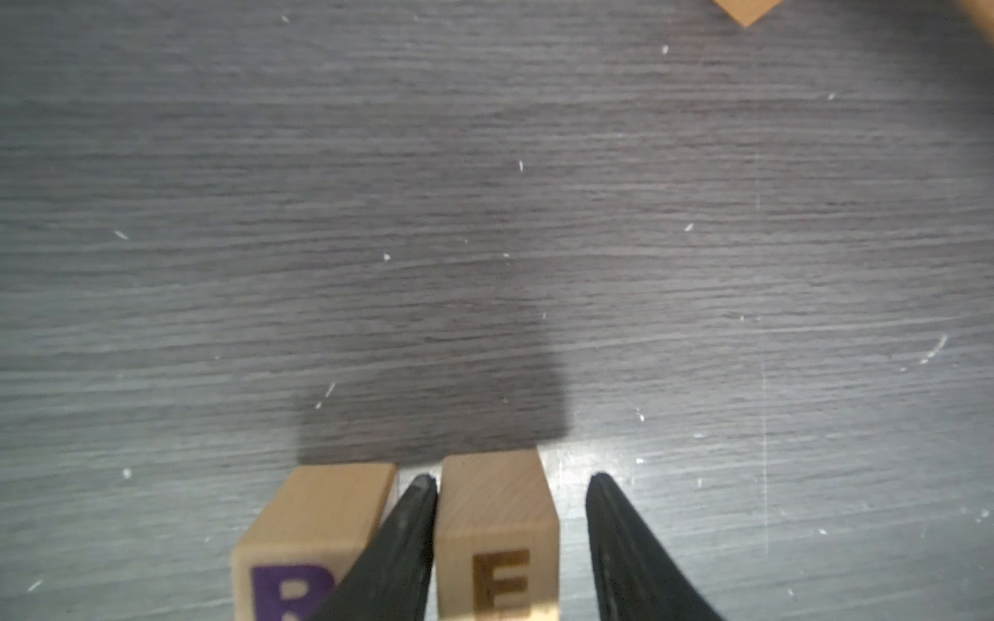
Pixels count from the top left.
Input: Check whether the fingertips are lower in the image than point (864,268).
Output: yes
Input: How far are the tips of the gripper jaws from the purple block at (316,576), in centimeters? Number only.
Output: 4.6
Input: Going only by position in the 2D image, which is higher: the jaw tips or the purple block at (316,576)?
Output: the jaw tips
